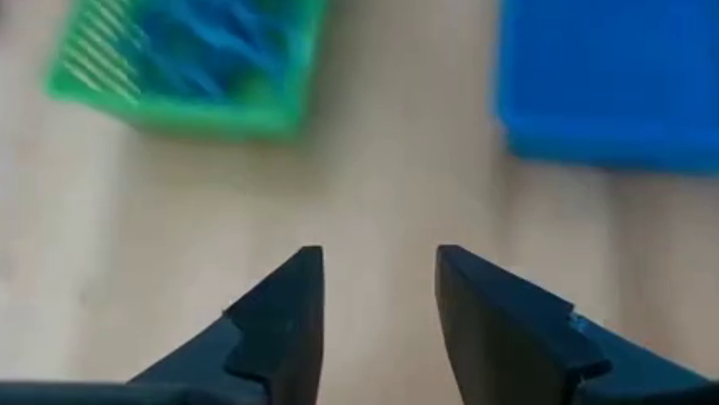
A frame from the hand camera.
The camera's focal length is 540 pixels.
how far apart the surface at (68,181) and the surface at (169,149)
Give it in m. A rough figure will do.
0.05 m
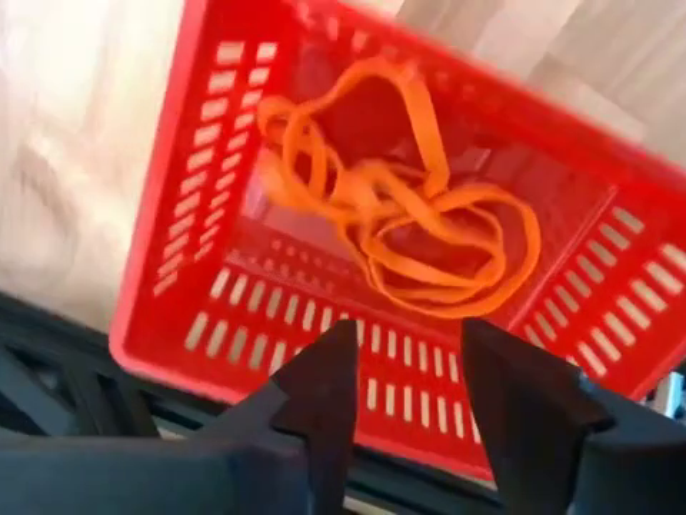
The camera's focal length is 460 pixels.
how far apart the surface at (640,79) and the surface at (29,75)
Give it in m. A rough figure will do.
0.20 m
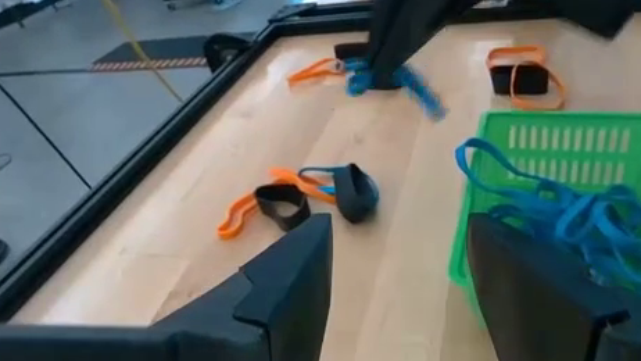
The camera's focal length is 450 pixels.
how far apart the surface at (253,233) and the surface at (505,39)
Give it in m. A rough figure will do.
0.37 m
